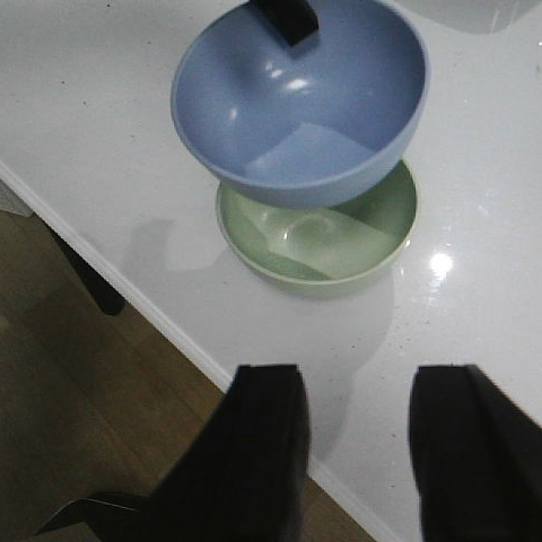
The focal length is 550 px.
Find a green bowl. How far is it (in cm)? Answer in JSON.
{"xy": [326, 243], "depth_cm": 40.5}
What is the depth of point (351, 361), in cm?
36.5
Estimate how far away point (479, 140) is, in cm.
47.5
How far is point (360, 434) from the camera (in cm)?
34.1
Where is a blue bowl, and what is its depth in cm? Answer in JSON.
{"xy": [298, 102], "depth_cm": 35.1}
